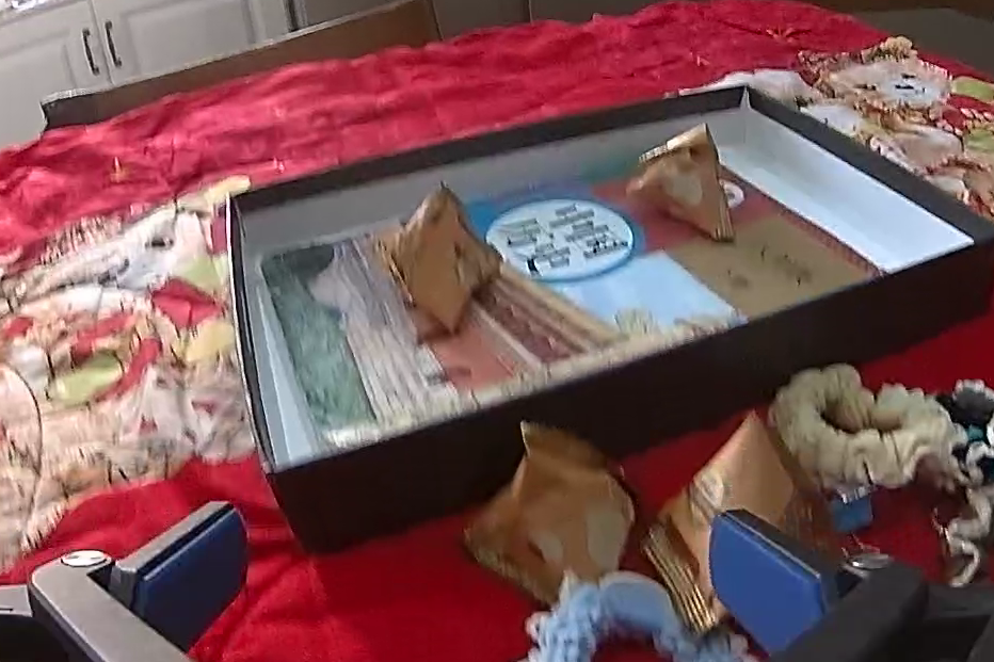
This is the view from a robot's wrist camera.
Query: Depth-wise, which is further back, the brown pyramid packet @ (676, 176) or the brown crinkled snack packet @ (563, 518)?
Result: The brown pyramid packet.
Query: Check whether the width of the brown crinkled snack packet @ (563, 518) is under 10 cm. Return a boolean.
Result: True
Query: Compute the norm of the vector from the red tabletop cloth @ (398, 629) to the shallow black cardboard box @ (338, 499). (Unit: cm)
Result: Around 4.5 cm.
